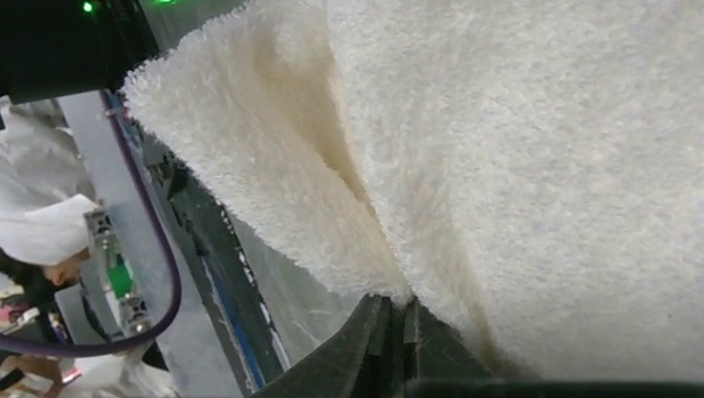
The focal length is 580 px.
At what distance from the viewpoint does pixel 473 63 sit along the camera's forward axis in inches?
3.43

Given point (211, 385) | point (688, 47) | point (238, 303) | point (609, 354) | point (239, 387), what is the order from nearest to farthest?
point (688, 47) → point (609, 354) → point (238, 303) → point (239, 387) → point (211, 385)

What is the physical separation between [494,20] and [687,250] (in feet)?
0.133

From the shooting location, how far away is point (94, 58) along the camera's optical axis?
1.112ft

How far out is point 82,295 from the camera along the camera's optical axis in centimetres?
98.4

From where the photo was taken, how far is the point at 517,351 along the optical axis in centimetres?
10.1

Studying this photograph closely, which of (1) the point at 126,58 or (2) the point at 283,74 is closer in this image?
(2) the point at 283,74

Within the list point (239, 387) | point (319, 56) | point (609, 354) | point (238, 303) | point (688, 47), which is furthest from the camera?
point (239, 387)

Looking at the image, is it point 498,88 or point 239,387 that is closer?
point 498,88

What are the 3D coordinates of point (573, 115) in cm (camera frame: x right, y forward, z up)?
(3.0, 7.7, 1.1)

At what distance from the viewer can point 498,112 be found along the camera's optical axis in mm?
87

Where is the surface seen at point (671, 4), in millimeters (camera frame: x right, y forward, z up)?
(36, 62, 22)

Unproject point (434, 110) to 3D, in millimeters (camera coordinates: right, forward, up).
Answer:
(14, 97, 15)

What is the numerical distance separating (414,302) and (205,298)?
0.966 ft

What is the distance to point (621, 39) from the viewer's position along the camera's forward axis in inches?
2.66

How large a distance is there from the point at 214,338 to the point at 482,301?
34.6 centimetres

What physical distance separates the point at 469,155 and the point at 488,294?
0.087ft

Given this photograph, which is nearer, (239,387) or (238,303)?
(238,303)

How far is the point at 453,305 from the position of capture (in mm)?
111

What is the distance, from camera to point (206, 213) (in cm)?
33.4

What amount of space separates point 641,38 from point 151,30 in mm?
303

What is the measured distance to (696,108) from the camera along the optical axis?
6.3 cm

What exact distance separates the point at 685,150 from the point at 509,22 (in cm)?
3.0
